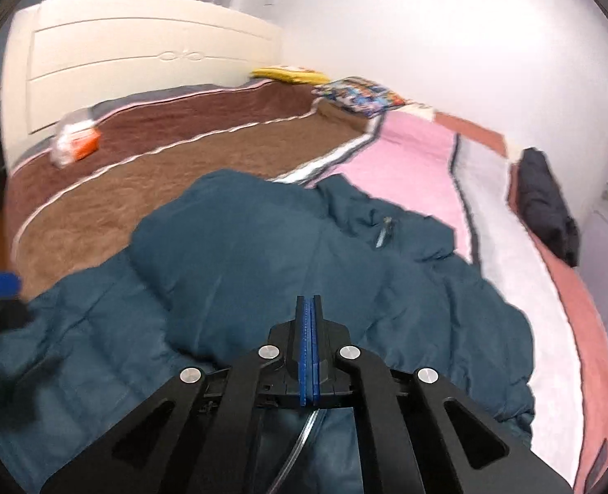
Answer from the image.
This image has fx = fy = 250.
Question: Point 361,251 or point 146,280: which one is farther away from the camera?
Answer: point 361,251

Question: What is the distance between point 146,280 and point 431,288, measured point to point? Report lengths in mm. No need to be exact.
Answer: 295

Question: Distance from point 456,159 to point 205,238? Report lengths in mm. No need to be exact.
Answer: 1186

